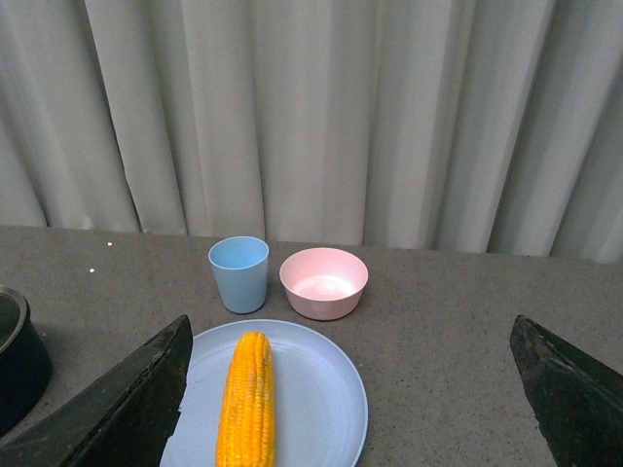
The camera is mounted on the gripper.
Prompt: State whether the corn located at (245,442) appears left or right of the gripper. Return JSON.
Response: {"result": "left"}

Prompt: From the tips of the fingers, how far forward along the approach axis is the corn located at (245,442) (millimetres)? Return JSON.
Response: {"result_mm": 105}

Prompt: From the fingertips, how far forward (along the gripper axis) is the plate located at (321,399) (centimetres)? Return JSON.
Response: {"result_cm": 18.2}

